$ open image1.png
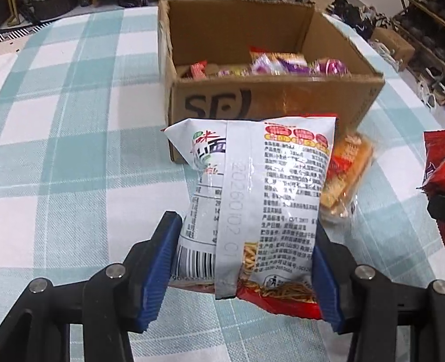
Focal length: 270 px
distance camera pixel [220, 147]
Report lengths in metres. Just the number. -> 0.112
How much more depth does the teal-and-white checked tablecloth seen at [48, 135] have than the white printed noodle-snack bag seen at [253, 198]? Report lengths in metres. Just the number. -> 0.214
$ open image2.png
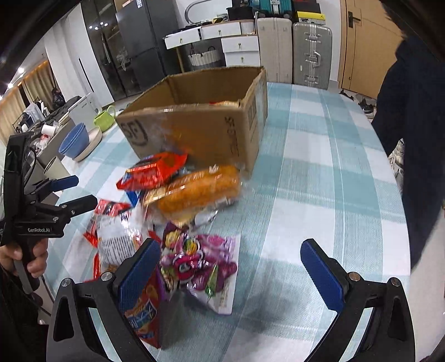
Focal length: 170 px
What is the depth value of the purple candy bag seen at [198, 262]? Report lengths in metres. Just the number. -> 0.143
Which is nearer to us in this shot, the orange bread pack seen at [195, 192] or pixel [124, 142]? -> orange bread pack seen at [195, 192]
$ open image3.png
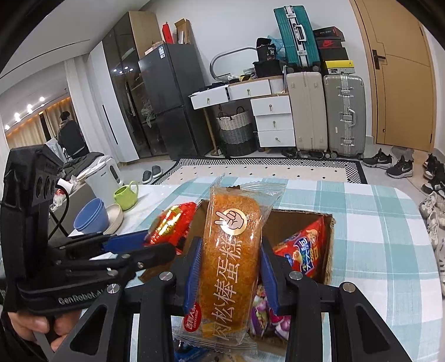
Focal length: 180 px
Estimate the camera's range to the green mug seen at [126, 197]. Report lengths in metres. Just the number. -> 0.826
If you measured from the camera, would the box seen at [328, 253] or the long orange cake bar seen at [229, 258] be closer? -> long orange cake bar
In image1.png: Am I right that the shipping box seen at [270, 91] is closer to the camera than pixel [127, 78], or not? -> Yes
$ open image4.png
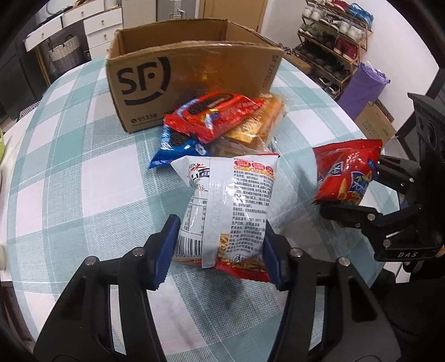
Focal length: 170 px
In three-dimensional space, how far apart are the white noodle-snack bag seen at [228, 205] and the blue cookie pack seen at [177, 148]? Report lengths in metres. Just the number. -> 0.113
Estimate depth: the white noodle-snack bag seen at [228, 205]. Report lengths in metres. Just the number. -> 0.101
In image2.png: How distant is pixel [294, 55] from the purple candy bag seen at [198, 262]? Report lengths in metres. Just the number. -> 1.955
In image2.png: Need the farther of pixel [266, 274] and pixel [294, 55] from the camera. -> pixel [294, 55]
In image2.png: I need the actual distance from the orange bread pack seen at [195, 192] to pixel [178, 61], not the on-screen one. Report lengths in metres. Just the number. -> 2.617
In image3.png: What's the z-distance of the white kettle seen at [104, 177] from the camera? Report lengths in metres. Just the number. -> 0.865
